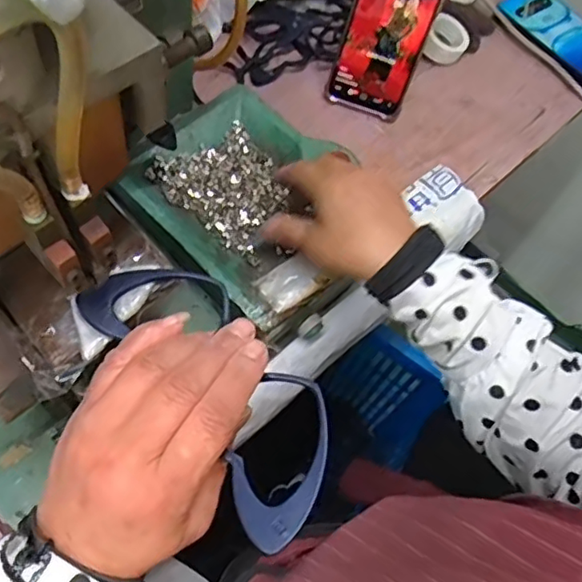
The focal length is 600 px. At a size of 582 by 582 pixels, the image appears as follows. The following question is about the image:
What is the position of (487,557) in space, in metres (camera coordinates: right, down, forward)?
(0.085, 0.117, 0.277)

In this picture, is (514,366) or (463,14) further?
(463,14)

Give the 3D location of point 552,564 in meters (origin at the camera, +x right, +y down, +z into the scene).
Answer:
(0.107, 0.113, 0.263)

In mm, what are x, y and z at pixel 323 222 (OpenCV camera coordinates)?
(21, -47, 406)

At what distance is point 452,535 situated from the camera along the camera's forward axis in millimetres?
295

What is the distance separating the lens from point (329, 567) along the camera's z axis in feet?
1.015

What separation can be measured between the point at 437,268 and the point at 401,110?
0.291 m

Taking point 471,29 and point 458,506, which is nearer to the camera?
point 458,506

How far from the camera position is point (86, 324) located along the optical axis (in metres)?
0.286

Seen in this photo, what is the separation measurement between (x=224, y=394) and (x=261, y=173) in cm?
28.7

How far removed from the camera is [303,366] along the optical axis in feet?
1.645

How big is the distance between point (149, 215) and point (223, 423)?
0.255m

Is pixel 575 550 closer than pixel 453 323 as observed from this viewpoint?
Yes

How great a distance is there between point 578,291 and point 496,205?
0.810 feet

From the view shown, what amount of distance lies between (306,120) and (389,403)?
1.926 feet

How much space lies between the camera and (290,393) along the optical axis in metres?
0.494

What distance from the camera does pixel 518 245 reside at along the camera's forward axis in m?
1.297

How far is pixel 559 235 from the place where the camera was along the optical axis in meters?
1.201

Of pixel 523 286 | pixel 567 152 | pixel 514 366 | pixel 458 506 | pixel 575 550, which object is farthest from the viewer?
pixel 523 286

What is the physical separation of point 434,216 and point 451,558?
1.157 feet

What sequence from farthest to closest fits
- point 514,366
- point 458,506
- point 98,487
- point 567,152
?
point 567,152
point 514,366
point 458,506
point 98,487

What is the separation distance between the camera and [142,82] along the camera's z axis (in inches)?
8.98

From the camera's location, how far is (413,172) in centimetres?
60.4
